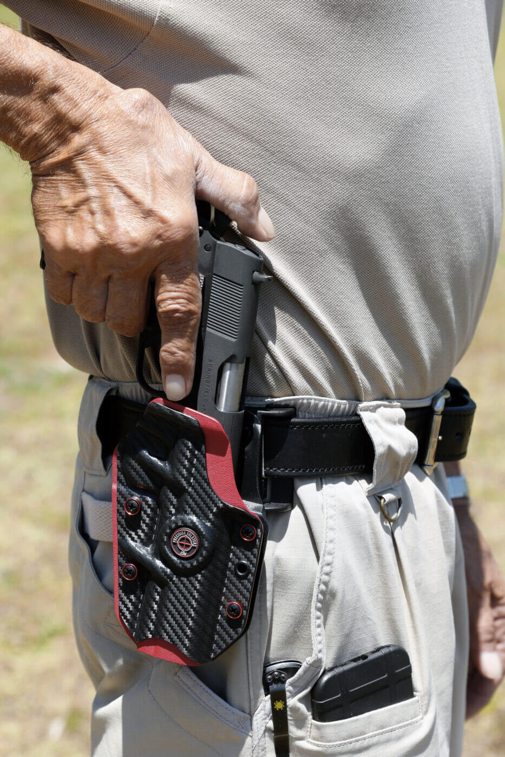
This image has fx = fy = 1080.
Q: please estimate depth for the pistol at pixel (192, 480)
1. 5.4 in 2. 8.5 in 3. 13.2 in 4. 20.6 in
A: 4.
Q: please estimate depth for the belt buckle at pixel (434, 431)
1. 16.9 in 2. 23.7 in
A: 2.
Q: please estimate depth for the black leather belt at pixel (315, 442)
1. 148.1 in 2. 21.4 in 3. 40.8 in 4. 77.7 in
A: 2.
Q: please estimate depth for the spot at pixel (150, 26)
1. 19.7 in 2. 13.0 in 3. 29.8 in
A: 1.
Q: please estimate depth for the spot at pixel (290, 289)
1. 20.9 in 2. 10.6 in
A: 1.
Q: please estimate depth for the spot at pixel (300, 112)
1. 11.2 in 2. 20.3 in
A: 2.
Q: The spot at pixel (351, 467): less than 13 in from camera?
1. Yes 2. No
A: 2.
